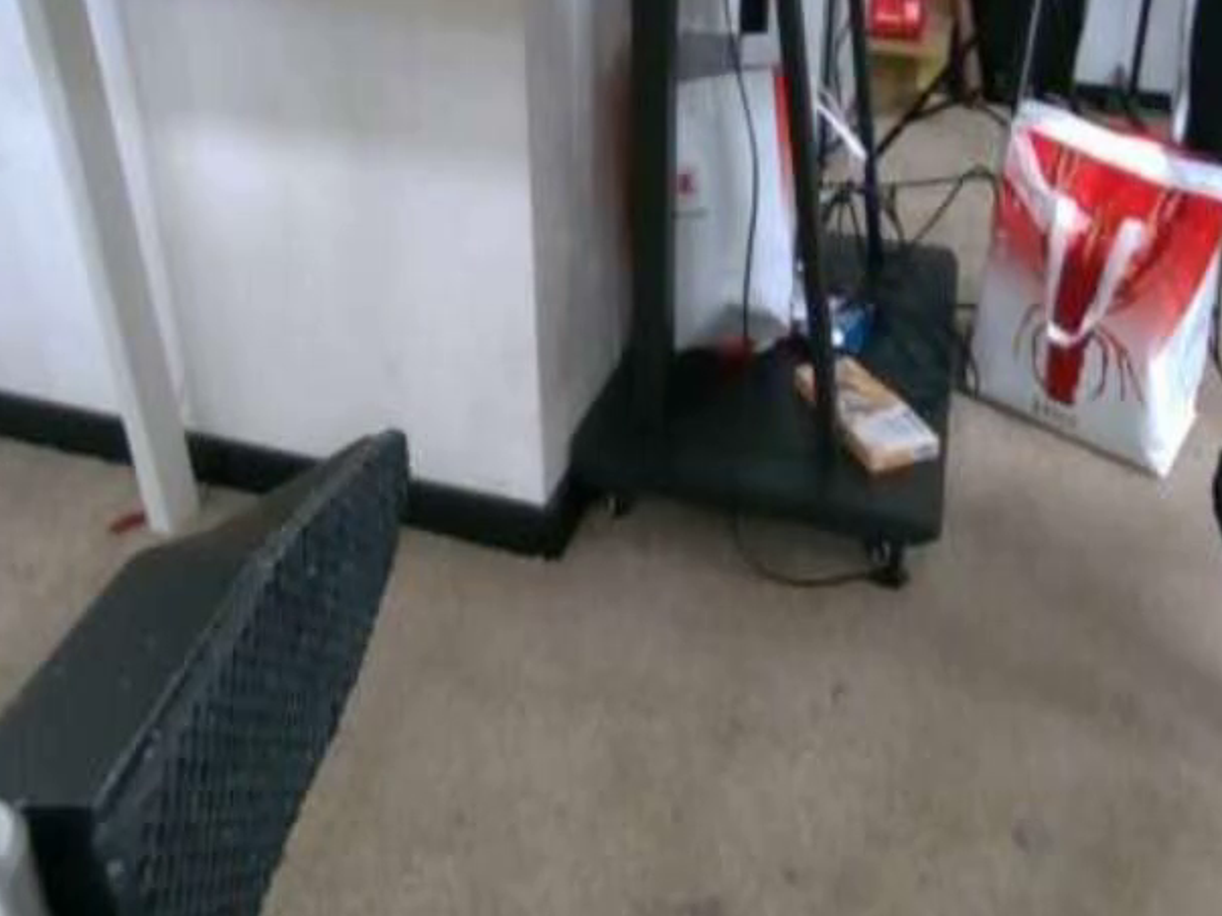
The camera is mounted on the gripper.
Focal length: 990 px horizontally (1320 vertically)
| width (the bag located at (1107,242)) (metres) | 0.28 |
